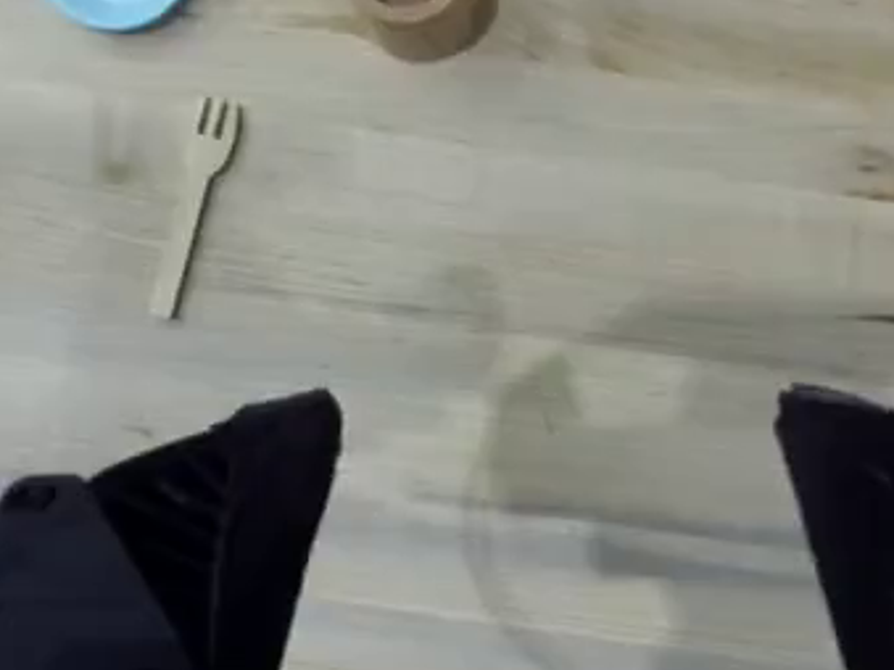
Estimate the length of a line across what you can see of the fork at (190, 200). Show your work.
Actual span ≈ 11.3 cm
Edges: (152, 313), (225, 101)
Apparent span = √((225 − 152)² + (313 − 101)²) = 224 px
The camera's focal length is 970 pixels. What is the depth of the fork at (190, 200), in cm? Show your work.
Distance from the camera = focal length × actual span ÷ apparent span = 970 × 11.3 ÷ 224 = 48.9 cm
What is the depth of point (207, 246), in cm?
48.5
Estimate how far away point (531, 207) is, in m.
0.485
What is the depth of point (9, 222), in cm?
48.4
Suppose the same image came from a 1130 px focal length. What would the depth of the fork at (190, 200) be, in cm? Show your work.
Distance from the camera = focal length × actual span ÷ apparent span = 1130 × 11.3 ÷ 224 = 57.0 cm
